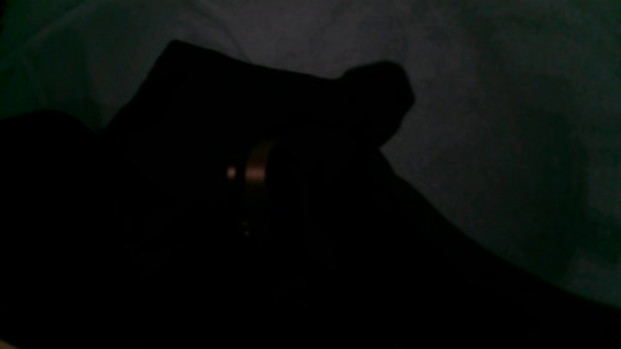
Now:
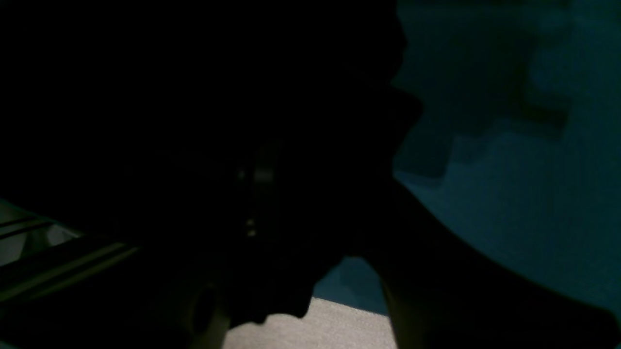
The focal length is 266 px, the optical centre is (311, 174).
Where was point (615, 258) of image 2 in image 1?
out of view
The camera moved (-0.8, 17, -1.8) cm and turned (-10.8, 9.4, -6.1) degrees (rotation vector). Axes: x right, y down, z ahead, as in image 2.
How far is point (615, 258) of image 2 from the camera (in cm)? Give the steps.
Same point in image 1: out of view, so can't triangulate
Estimated depth ≈ 12.2 cm
